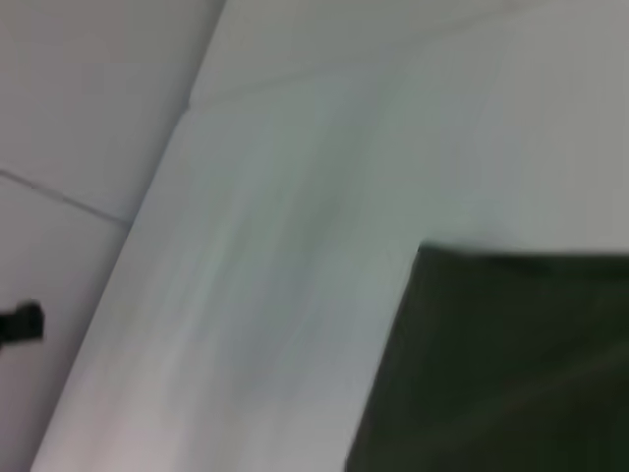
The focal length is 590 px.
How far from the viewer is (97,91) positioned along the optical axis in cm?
87.8

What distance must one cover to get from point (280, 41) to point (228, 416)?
1.508ft

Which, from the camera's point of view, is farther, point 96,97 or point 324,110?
point 96,97

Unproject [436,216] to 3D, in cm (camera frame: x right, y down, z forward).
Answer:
(8.1, -1.5, 41.6)

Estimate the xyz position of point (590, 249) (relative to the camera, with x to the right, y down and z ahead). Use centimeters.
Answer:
(14.5, 0.6, 32.2)

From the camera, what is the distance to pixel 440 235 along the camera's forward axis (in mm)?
406

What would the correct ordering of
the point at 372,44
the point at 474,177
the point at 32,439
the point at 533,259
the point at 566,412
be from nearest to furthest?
the point at 566,412
the point at 533,259
the point at 474,177
the point at 372,44
the point at 32,439

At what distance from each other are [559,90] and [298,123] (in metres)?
0.299

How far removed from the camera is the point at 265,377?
0.488 m

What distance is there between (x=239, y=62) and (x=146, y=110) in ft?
0.626

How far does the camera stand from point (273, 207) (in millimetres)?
591

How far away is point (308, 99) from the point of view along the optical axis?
0.626 metres

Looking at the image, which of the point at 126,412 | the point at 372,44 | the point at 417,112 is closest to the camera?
the point at 417,112

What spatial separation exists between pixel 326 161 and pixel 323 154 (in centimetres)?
1.2

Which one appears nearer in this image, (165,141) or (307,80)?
(307,80)

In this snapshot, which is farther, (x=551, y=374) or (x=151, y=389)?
(x=151, y=389)

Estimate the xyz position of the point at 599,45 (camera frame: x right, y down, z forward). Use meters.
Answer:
(0.173, -0.120, 0.374)

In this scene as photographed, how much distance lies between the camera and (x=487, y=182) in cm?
39.4

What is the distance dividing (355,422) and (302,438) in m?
0.052

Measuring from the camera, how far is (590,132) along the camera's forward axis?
0.352 metres

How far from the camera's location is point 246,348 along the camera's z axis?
1.727 feet

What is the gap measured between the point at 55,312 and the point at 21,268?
78 mm

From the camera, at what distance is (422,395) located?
36.5cm
